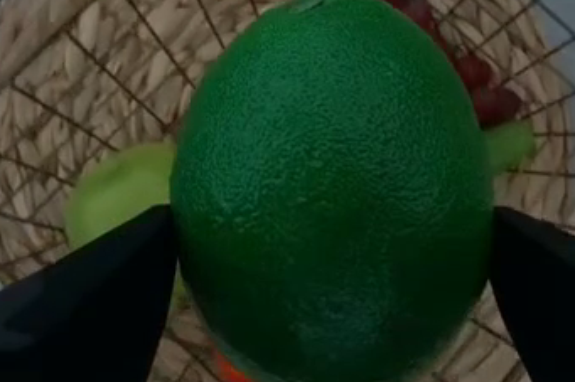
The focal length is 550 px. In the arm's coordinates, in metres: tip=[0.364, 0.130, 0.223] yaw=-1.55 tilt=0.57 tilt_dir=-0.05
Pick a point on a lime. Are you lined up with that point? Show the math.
Lime: pixel (333, 191)
Going straight down, the gripper lands at: (339, 236)
Error right in the image ≈ -0.004 m
Error up in the image ≈ 0.006 m
Image right, in the arm's axes = (cos(yaw), sin(yaw)) = (cos(-1.55), sin(-1.55)) = (0.021, -1.000)
Image up, in the arm's axes = (-sin(yaw), cos(yaw)) = (1.000, 0.021)
Move = error right × image right + error up × image up = -0.004 × (0.021, -1.000) + 0.006 × (1.000, 0.021) = (0.006, 0.004) m
Goal = tip + move = (0.364, 0.130) + (0.006, 0.004) = (0.370, 0.134) m
Distance to move = √(0.006² + 0.004²) = 0.007 m
Lined up (within 0.02 m)? 0.007 < 0.02, so yes
